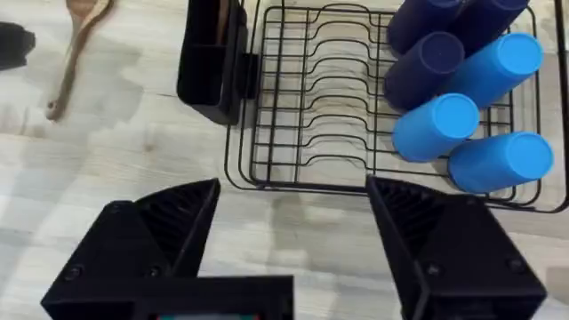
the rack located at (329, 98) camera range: 0.490 m.
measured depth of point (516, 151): 0.345 m.
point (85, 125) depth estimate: 0.493 m.
